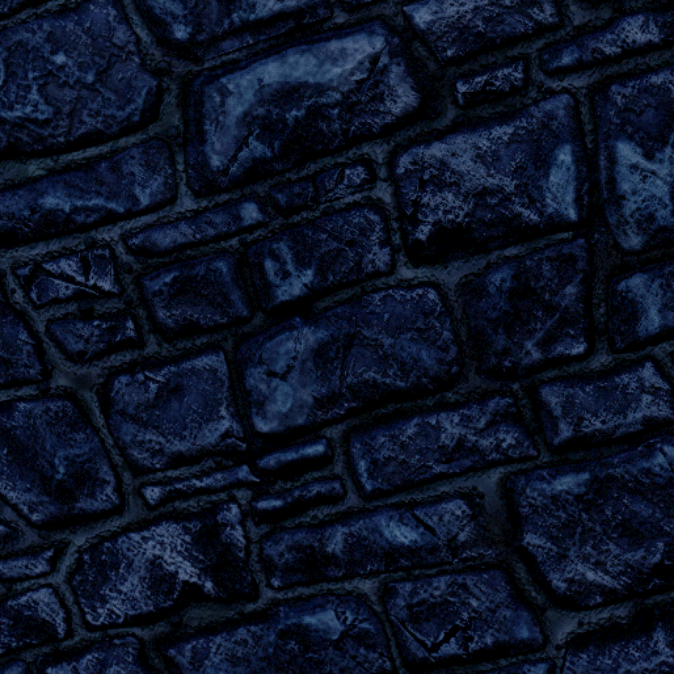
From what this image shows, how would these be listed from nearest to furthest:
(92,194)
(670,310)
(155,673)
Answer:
(670,310) → (92,194) → (155,673)

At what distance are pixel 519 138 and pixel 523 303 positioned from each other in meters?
0.77

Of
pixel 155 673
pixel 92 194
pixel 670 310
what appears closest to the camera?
pixel 670 310

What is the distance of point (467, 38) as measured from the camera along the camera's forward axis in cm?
201

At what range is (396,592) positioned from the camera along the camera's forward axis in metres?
2.21

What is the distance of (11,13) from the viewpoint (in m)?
2.21

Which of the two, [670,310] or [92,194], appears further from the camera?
[92,194]

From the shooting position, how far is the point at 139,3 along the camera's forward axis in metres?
2.14

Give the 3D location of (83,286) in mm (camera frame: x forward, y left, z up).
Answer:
(2263, 1329, 257)

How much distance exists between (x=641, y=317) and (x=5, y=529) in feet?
11.9

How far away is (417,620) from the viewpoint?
2.21 meters

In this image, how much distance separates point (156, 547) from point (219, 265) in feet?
5.29

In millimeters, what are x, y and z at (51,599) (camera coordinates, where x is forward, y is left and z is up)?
(2408, 1668, -1546)

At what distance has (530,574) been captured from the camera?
2.14m

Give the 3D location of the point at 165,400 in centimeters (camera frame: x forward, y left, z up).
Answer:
(226, 92, -35)

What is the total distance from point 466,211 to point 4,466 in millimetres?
2853

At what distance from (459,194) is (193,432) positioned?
1829 millimetres

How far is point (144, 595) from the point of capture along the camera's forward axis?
235cm

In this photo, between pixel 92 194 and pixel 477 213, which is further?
pixel 92 194

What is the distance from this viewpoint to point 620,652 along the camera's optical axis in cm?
212

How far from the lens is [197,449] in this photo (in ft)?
7.43

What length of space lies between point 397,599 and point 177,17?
3166mm
